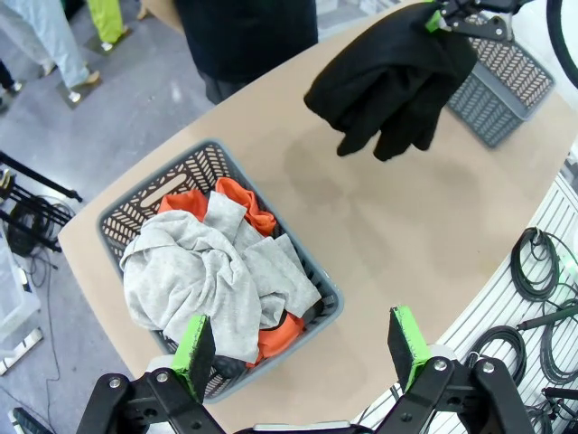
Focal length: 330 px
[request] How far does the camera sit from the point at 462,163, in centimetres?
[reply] It's 57.5 centimetres away.
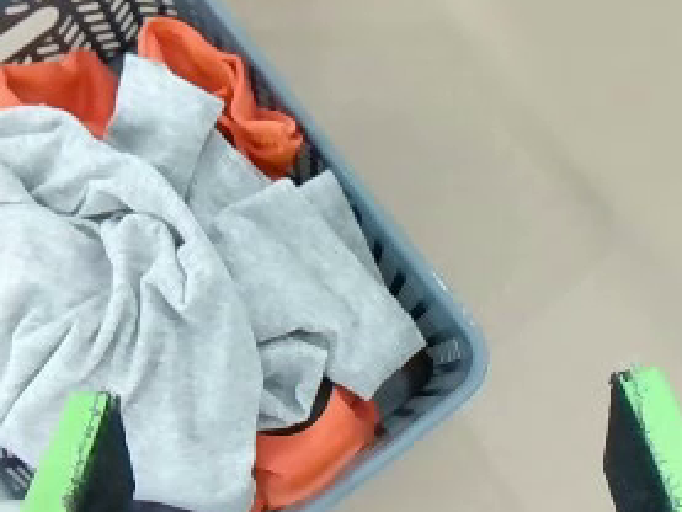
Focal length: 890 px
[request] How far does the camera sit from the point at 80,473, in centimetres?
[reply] It's 11.7 centimetres away.
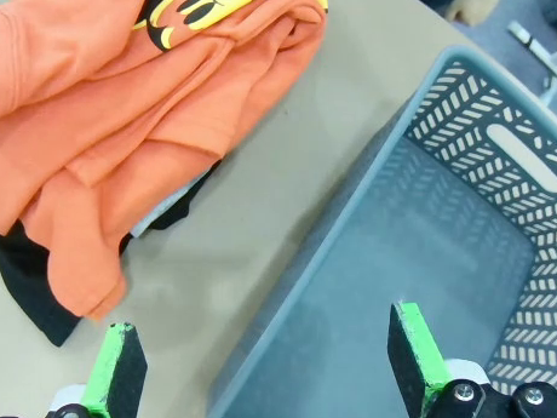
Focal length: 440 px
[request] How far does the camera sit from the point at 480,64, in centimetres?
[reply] It's 26.2 centimetres away.
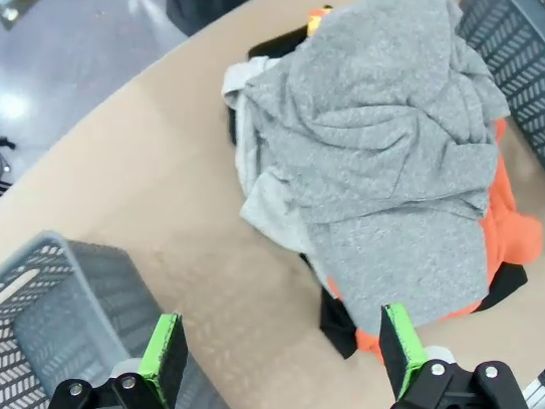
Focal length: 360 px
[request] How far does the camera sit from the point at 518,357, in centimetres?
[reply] It's 34.3 centimetres away.
